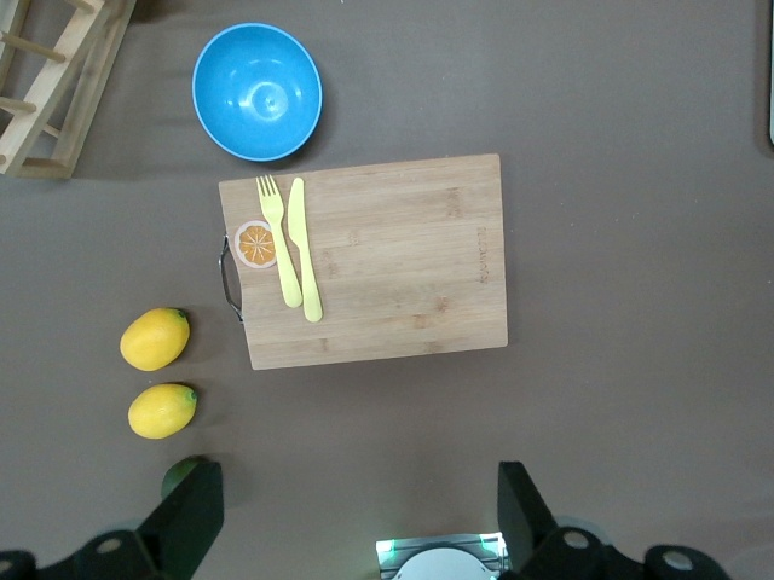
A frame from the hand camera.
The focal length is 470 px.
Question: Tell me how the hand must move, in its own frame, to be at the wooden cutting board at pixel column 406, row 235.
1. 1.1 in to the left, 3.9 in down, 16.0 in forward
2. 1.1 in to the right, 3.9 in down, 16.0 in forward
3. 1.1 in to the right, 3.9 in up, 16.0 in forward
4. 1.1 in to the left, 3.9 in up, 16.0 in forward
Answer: 3

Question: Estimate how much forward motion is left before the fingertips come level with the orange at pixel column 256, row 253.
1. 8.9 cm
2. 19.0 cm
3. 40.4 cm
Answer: 3

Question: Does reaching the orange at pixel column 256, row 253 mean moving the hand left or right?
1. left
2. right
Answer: 1

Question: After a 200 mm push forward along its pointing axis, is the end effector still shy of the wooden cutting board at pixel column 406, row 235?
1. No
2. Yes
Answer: 2

